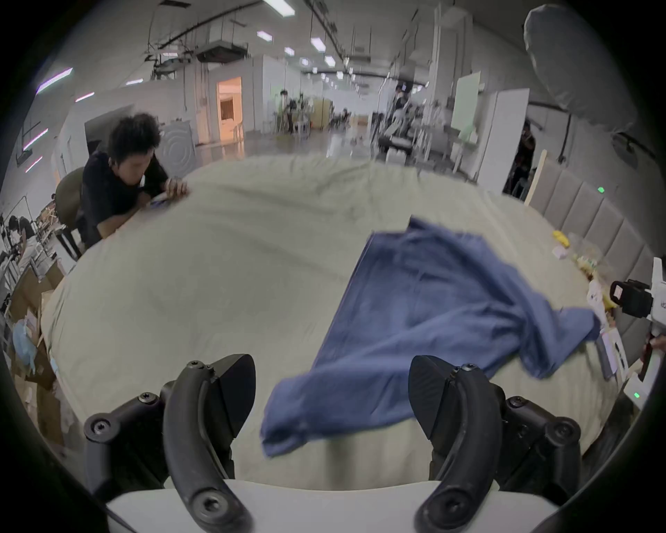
From the camera's viewpoint, is the spot at pixel 364,141 closer in than the spot at pixel 409,170? True or false? Answer: false
The spot at pixel 363,147 closer than the spot at pixel 244,167? True or false? Answer: false
Give the depth of the spot at pixel 319,315 relative to the camera. Answer: 237 mm or so.
The spot at pixel 319,315 is how far from the spot at pixel 409,170? Answer: Straight line: 816 mm.
